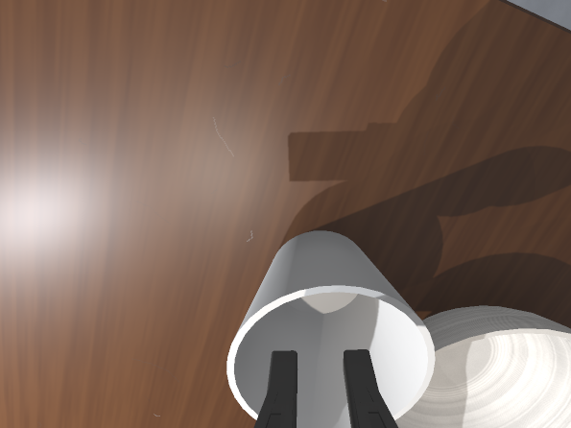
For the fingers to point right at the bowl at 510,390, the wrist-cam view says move down.
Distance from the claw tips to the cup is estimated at 91 mm.
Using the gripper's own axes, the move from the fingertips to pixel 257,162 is 31 mm left, 51 mm up and 92 mm forward.
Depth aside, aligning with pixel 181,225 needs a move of 78 mm left and 14 mm up.
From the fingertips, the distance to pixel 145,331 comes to 160 mm.
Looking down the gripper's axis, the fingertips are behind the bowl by 85 mm.
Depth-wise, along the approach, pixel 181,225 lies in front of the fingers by 92 mm.
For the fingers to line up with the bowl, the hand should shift 144 mm right.
